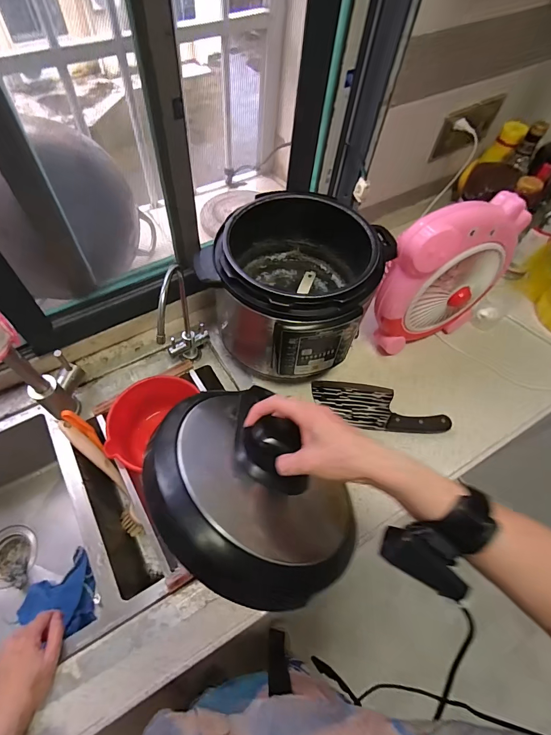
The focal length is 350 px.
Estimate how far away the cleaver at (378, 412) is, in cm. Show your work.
Opposite edges: (313, 400), (450, 419)
Physical span ≈ 26.2 cm
Apparent span = sqrt((450 - 313)^2 + (419 - 400)^2) = 138 px
Depth = focal length * physical span / apparent span = 350 * 26.2 / 138 = 66.4 cm
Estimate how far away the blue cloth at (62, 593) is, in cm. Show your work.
Opposite edges: (77, 548), (77, 632)
Physical span ≈ 15.3 cm
Apparent span = 632 - 548 = 84 px
Depth = focal length * physical span / apparent span = 350 * 15.3 / 84 = 63.8 cm
